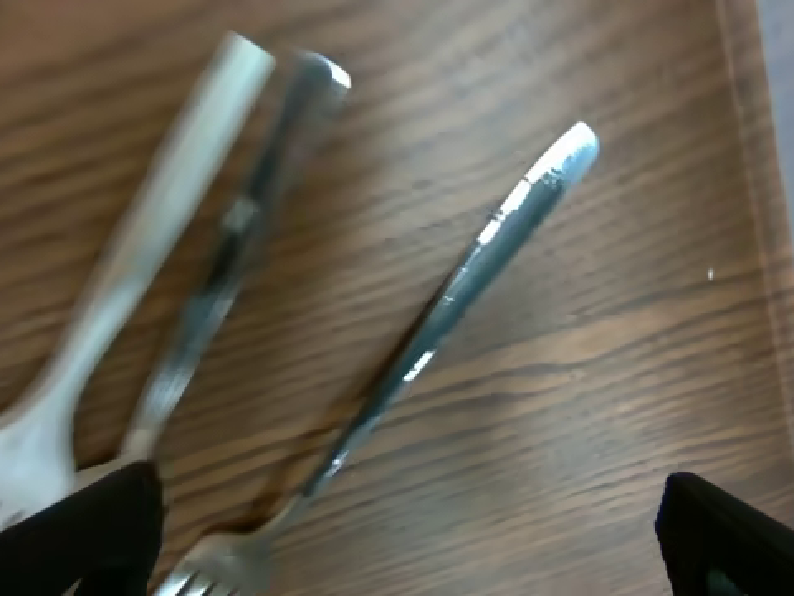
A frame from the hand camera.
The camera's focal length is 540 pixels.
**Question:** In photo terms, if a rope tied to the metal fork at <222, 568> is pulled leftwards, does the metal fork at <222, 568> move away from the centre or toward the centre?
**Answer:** away from the centre

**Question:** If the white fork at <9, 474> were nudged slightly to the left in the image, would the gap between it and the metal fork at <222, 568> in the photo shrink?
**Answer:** no

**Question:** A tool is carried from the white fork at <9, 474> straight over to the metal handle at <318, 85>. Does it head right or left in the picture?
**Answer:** right

